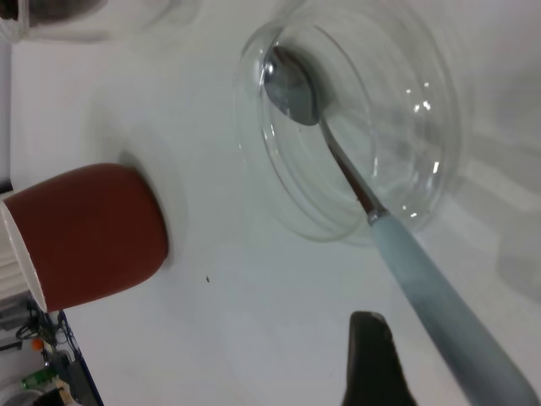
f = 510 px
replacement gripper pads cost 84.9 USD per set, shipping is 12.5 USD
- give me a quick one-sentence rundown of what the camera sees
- A white tabletop with a spoon resting in a clear bowl, a reddish-brown cup beside it, and some clutter off the table's edge.
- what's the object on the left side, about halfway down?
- It's a reddish-brown cup with a pale inside.
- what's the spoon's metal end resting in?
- It's in a clear, see-through bowl.
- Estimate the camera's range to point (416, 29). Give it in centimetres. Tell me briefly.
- Roughly 15 cm.
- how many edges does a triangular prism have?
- 9 edges
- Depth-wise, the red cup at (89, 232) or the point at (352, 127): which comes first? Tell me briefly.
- The point at (352, 127) is nearer.
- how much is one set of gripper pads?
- 84.9 USD
